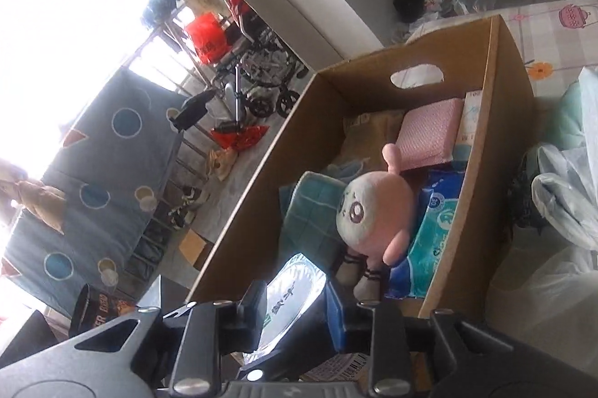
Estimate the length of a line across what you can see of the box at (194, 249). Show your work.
True size: about 12.8 cm
Endpoints: (187, 261), (202, 237)
Size in pixels = sqrt((202 - 187)^2 + (261 - 237)^2) = 28 px
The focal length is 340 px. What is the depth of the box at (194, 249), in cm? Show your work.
Distance = focal length * true size / size in pixels = 340 * 12.8 / 28 = 155.4 cm
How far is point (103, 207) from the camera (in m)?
2.066
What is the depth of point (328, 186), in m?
0.359
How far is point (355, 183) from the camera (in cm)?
33.4
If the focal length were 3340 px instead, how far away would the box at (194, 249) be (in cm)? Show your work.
Distance = focal length * true size / size in pixels = 3340 * 12.8 / 28 = 1526.9 cm
